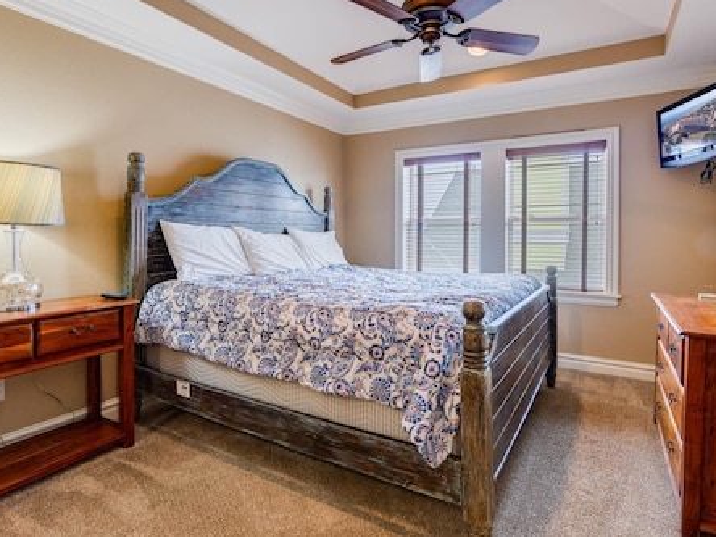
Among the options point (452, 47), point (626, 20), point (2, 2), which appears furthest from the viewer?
point (452, 47)

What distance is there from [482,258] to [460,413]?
9.24 ft

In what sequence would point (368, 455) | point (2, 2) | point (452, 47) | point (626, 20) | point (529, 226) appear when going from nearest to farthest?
point (368, 455) → point (2, 2) → point (626, 20) → point (452, 47) → point (529, 226)

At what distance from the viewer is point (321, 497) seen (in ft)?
6.74

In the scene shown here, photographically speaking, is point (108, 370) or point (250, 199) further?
point (250, 199)

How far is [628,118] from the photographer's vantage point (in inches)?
134

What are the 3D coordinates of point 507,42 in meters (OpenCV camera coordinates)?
(0.85, -1.28, 2.26)

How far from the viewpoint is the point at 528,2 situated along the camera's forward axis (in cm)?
260

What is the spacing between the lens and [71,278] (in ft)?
8.71

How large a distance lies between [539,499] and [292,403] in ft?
4.06

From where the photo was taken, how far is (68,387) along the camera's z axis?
8.93 feet

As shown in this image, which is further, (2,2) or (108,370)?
(108,370)

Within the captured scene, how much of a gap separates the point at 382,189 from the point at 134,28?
275 centimetres

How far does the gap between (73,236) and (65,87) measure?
88 cm

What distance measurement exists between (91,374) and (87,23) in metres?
2.16

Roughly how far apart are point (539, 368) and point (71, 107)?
3436 mm

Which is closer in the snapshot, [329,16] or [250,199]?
[329,16]

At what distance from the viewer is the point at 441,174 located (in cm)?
444

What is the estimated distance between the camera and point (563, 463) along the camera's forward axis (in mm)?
2282

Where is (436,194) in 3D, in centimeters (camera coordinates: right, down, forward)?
(86, -82, 450)

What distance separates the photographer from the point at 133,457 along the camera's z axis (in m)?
2.45

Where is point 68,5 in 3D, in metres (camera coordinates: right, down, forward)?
(-1.66, -1.53, 2.44)

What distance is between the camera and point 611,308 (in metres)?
3.59
